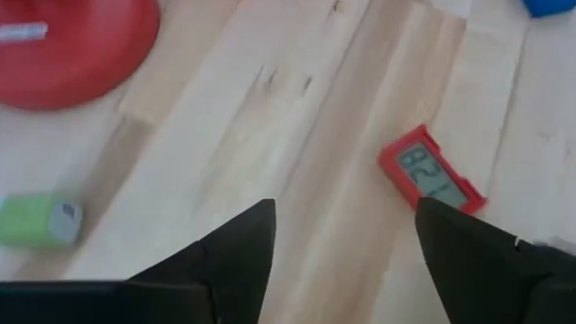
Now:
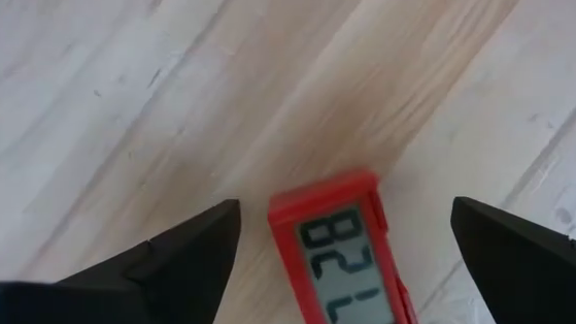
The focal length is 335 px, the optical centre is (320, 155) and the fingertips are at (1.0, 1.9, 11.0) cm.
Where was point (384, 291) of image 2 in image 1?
[454, 183]
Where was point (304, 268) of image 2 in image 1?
[407, 180]
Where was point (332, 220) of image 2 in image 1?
[411, 153]
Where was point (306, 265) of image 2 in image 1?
[408, 177]
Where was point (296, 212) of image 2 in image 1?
[393, 152]
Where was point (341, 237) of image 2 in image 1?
[419, 160]
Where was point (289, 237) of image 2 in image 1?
[394, 165]
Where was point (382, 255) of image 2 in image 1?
[444, 164]
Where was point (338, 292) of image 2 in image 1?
[429, 188]
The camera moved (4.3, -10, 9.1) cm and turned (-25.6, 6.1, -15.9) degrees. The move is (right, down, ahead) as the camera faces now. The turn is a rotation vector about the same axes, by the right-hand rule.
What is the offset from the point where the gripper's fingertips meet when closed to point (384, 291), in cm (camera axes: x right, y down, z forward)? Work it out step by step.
Same point in image 1: (454, 183)
Lens distortion: small
Without the rotation = (454, 183) rotated by (25.6, -6.1, 15.9) degrees = (427, 64)
Shift in y = 64 - 291 = -227 px
Pixels from centre = 64 - 155 = -91 px
Depth = (focal length × move down - pixels from centre × move ahead) / shift = (335 × (-10) - (-91) × 9.1) / (-227) = (-3350 - (-828.1)) / (-227) = -2521.9 / (-227) = 11.1 cm
Right of the camera = (x - centre x) × depth / focal length = (384 - 320) × 11.1 / 335 = 2.1 cm
Down from the camera = (y - centre y) × depth / focal length = (291 - 155) × 11.1 / 335 = 4.5 cm
Offset = (right, down, depth) - fingertips = (2.1, 4.5, 11.1) - (1.0, 1.9, 11.0) = (1.1, 2.6, 0.1) cm
Between the fingers? no
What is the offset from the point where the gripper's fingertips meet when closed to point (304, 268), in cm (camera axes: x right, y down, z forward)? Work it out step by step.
Same point in image 1: (407, 180)
Lens distortion: small
Without the rotation = (407, 180) rotated by (25.6, -6.1, 15.9) degrees = (384, 47)
Shift in y = 47 - 268 = -221 px
Pixels from centre = 47 - 155 = -108 px
Depth = (focal length × move down - pixels from centre × move ahead) / shift = (335 × (-10) - (-108) × 9.1) / (-221) = (-3350 - (-982.8)) / (-221) = -2367.2 / (-221) = 10.7 cm
Right of the camera = (x - centre x) × depth / focal length = (304 - 320) × 10.7 / 335 = -0.5 cm
Down from the camera = (y - centre y) × depth / focal length = (268 - 155) × 10.7 / 335 = 3.6 cm
Offset = (right, down, depth) - fingertips = (-0.5, 3.6, 10.7) - (1.0, 1.9, 11.0) = (-1.5, 1.7, -0.3) cm
Between the fingers? maybe
